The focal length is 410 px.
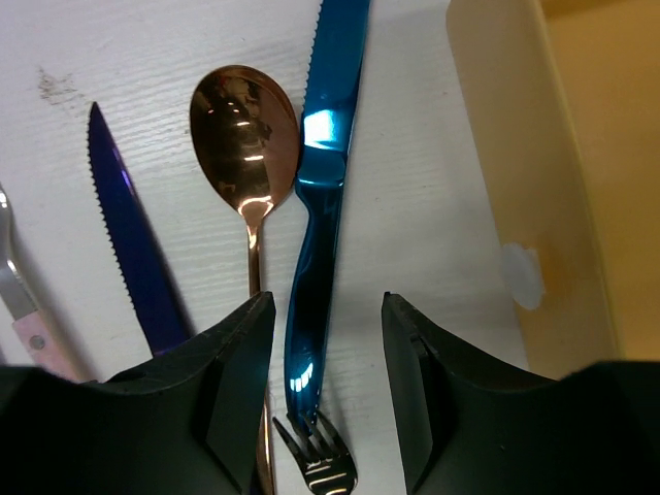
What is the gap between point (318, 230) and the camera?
0.158 m

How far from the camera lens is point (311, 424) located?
170 mm

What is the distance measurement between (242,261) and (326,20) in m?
0.097

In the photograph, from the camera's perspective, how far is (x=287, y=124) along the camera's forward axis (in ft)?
0.461

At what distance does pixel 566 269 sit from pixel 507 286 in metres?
0.055

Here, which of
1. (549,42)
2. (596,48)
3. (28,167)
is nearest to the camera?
(549,42)

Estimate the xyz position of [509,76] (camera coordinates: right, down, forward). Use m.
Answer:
(0.049, -0.045, 0.108)

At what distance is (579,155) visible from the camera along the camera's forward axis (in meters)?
0.088

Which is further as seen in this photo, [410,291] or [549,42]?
[410,291]

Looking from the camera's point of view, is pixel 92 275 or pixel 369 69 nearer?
pixel 369 69

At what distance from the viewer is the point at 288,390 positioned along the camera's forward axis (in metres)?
0.169

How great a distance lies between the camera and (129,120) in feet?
0.526

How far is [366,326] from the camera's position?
167 mm

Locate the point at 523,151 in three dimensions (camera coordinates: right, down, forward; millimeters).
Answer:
(56, -27, 114)

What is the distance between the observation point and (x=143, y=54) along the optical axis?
156 millimetres

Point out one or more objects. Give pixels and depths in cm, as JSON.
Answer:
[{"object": "shiny blue knife", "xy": [325, 155], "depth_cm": 15.3}, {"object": "black fork", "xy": [325, 464], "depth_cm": 17.4}, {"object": "copper spoon", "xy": [245, 129], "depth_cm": 13.5}]

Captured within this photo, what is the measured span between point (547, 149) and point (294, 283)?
0.100m

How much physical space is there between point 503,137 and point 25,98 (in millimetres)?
182
